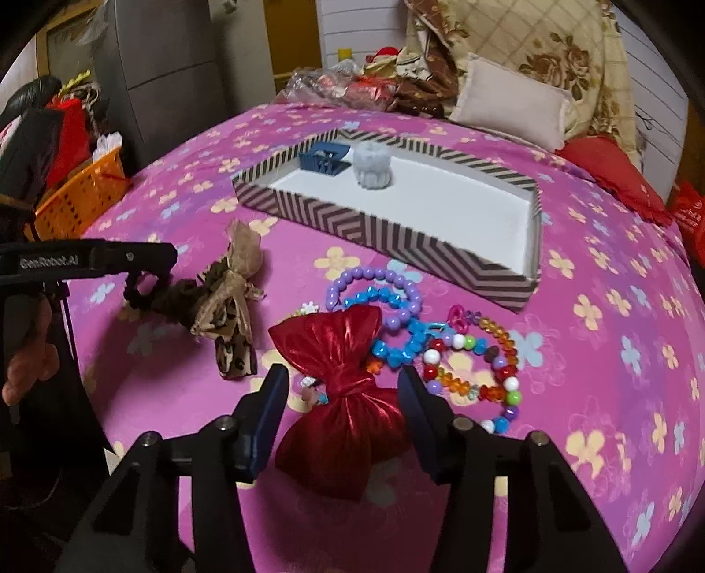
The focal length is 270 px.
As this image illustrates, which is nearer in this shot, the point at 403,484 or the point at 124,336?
the point at 403,484

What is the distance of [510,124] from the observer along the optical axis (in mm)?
594

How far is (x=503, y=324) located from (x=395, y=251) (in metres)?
0.11

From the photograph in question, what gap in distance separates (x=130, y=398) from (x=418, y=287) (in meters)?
0.25

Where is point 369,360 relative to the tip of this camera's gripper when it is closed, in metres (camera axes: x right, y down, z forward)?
(0.017, -0.001, 0.031)

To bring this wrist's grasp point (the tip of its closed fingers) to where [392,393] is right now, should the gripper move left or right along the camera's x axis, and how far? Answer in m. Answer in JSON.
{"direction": "right", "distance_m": 0.026}

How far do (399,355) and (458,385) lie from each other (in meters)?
0.04

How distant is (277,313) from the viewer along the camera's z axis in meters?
0.20

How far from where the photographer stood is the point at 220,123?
1165 mm

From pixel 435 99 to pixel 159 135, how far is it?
121.8 centimetres

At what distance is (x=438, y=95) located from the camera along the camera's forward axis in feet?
2.17

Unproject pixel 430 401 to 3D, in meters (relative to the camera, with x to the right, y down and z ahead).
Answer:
(0.033, 0.036, 0.090)

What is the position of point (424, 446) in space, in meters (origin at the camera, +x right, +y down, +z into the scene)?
(0.028, 0.049, 0.079)

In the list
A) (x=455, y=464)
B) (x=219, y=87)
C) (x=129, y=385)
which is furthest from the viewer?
(x=219, y=87)

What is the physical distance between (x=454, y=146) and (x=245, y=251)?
16.04 inches

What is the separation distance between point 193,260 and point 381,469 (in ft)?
0.83

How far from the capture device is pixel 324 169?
0.34 m

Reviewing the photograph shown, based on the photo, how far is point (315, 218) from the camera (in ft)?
0.81

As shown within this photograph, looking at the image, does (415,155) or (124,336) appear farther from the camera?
(415,155)

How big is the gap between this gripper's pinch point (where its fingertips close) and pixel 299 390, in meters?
0.04

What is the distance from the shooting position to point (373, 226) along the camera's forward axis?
8.34 inches

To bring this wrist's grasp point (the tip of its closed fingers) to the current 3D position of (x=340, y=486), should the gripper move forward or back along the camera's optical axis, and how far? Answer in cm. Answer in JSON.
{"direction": "back", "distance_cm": 2.8}

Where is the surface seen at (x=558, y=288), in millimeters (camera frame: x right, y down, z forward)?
(206, -12, 194)

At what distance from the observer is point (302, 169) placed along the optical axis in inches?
13.97

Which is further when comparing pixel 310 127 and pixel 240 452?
pixel 310 127

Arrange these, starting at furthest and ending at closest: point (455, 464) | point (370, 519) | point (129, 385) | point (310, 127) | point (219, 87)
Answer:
point (219, 87), point (310, 127), point (129, 385), point (370, 519), point (455, 464)

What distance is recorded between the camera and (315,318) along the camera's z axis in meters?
0.16
